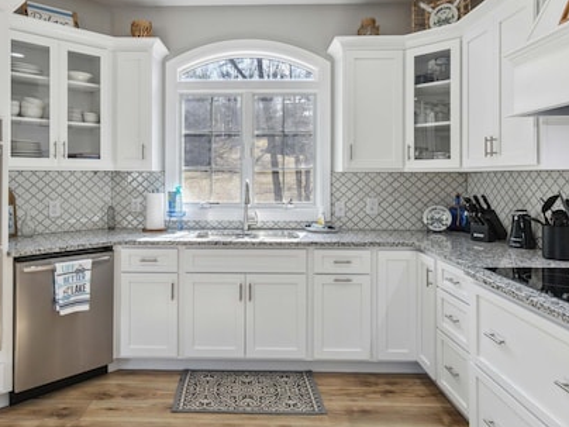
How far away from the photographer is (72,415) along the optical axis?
95.8 inches

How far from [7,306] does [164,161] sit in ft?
5.26

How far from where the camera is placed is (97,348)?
2834 mm

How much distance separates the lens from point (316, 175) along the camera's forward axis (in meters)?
3.68

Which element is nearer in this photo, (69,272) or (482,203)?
(69,272)

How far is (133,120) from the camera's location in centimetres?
320

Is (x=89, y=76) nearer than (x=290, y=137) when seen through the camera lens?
Yes

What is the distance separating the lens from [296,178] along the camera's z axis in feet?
12.1

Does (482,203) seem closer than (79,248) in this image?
No

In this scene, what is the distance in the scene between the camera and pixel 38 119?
112 inches

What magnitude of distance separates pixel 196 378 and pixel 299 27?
2.82 m

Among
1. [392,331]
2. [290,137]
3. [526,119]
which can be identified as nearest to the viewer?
[526,119]

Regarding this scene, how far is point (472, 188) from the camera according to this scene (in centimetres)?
358

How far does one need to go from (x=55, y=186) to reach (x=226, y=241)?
4.64 ft

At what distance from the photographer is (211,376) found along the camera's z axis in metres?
2.97

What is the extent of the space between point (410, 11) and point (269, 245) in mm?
2246

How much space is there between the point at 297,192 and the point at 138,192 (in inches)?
52.3

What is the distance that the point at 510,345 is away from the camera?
184 cm

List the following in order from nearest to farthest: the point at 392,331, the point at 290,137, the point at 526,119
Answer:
the point at 526,119 < the point at 392,331 < the point at 290,137

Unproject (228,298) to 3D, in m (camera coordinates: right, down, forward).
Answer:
(-0.39, 0.58, 2.99)

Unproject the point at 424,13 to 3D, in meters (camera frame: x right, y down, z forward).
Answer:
(1.02, -1.48, 3.30)

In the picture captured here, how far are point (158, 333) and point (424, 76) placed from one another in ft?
8.50

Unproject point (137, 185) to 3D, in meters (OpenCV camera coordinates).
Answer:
(-1.23, -0.23, 3.52)
